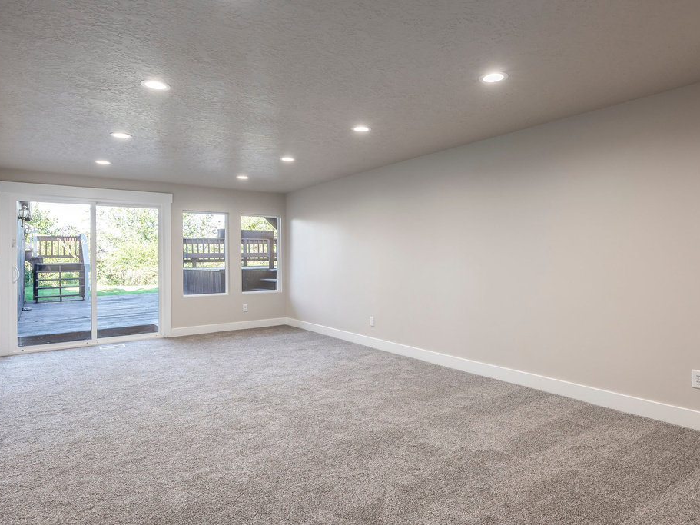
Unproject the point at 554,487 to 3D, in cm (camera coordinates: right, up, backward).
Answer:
(105, -116, -223)

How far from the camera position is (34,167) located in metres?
5.44

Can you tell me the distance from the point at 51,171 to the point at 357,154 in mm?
3966

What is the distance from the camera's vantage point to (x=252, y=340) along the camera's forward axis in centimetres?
623

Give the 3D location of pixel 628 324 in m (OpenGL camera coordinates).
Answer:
(2.13, -0.47, -3.29)

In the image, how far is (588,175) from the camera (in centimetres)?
353

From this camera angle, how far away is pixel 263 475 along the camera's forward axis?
2422mm

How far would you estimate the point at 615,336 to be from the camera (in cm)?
337

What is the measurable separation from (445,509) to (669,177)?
274 centimetres

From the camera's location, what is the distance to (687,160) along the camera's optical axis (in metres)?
2.99

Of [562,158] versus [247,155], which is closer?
[562,158]

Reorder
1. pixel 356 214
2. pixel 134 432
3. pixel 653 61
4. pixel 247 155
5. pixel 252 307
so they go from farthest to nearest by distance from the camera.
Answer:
pixel 252 307 > pixel 356 214 > pixel 247 155 > pixel 134 432 > pixel 653 61

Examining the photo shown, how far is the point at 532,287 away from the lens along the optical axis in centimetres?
394

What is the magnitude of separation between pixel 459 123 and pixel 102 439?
362 cm

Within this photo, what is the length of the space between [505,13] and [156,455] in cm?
311

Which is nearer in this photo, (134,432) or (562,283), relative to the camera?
(134,432)

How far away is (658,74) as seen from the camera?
2.77 metres

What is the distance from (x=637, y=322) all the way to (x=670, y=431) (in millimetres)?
767

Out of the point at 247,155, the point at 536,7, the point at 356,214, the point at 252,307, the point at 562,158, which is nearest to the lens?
the point at 536,7

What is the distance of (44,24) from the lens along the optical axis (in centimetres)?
216

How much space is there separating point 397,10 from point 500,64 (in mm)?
895

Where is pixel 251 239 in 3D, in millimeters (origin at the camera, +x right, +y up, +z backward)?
(-1675, 393, -7509)

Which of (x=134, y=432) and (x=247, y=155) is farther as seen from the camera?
(x=247, y=155)
